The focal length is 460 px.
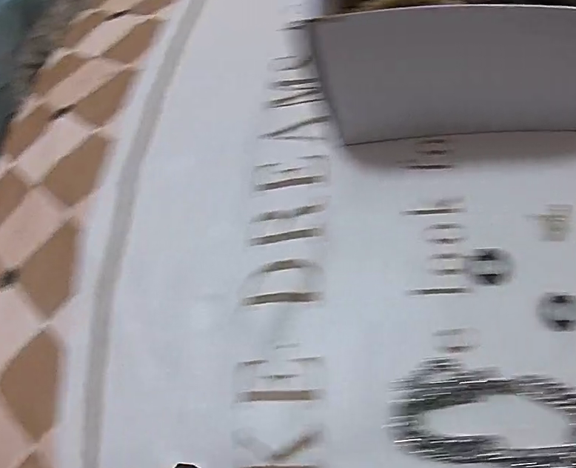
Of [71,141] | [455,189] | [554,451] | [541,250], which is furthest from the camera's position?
[71,141]

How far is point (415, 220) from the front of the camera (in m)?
0.17

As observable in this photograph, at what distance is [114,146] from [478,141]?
0.635 ft

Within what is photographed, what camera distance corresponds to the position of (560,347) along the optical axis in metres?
0.14

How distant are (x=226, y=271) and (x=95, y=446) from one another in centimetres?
9.3

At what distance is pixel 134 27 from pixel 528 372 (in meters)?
0.35

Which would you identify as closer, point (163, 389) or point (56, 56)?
point (163, 389)

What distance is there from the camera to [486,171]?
6.99 inches

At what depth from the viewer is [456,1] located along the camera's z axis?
0.23 metres

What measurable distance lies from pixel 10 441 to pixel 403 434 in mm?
190

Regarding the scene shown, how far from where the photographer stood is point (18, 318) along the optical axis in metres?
0.21

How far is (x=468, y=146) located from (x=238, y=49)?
15.3 cm

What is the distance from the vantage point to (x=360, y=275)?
169 millimetres

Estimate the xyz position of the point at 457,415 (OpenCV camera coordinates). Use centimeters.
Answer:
(5.6, 6.0, 13.5)

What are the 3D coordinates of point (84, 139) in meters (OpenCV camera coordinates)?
(-0.129, -0.064, 0.264)

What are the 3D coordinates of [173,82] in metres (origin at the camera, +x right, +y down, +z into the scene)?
(-0.072, -0.094, 0.263)

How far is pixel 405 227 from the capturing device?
0.571 ft

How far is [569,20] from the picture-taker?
0.13 metres

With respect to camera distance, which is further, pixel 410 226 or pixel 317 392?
pixel 410 226

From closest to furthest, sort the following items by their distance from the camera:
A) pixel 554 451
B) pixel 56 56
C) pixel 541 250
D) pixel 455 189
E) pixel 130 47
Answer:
pixel 554 451
pixel 541 250
pixel 455 189
pixel 130 47
pixel 56 56

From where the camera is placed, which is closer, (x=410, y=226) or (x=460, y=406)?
(x=460, y=406)

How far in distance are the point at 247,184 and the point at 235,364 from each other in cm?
8.1

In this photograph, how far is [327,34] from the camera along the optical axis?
147 mm
